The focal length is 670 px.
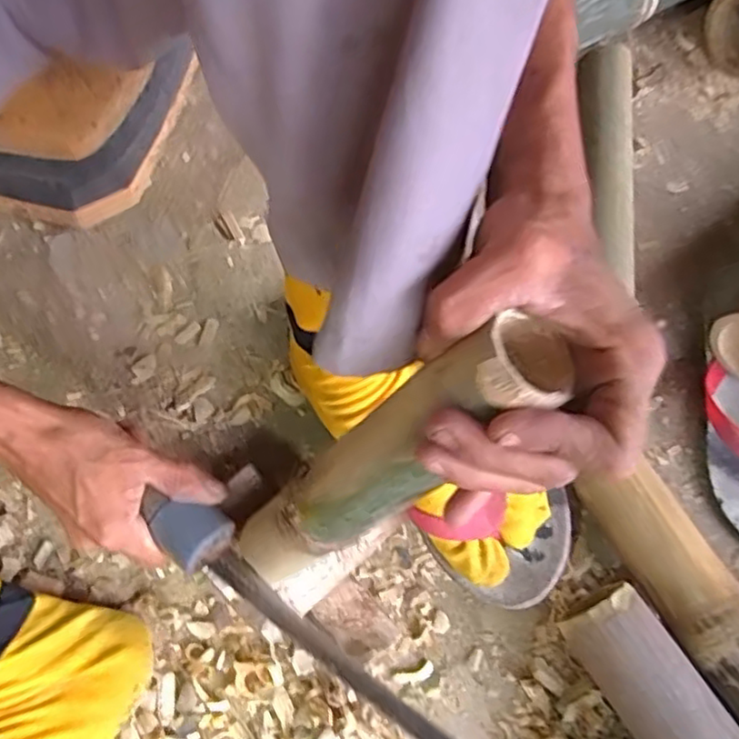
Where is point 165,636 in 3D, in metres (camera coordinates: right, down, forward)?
(-0.153, 0.201, 0.467)

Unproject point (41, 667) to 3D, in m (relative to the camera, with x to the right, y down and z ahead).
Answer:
(-0.214, 0.194, 0.397)

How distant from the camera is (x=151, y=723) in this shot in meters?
0.444

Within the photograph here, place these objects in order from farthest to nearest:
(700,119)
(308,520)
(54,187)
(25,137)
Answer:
(700,119) → (54,187) → (25,137) → (308,520)

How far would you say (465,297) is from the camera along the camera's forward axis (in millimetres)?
236

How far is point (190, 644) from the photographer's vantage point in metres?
0.466

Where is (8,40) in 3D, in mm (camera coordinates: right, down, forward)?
(-215, -189, 402)

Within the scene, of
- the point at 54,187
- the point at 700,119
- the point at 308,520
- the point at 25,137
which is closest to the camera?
the point at 308,520

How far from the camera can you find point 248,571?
1.270ft

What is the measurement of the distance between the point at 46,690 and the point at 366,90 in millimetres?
394

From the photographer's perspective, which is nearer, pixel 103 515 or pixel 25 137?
pixel 103 515

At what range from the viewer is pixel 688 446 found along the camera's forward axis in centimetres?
54.5

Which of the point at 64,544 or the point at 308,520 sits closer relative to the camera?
the point at 308,520

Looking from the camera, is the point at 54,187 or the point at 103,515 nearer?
the point at 103,515

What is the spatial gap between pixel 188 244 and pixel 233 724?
0.382 m

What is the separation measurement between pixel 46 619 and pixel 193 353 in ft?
0.748

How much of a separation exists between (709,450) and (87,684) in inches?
19.02

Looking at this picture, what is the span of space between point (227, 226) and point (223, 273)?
0.042 metres

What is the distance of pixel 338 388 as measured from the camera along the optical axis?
15.93 inches

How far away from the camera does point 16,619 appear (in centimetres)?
40.6

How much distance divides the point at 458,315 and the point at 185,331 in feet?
1.164

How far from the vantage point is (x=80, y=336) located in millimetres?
532

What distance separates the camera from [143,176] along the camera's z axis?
0.564m
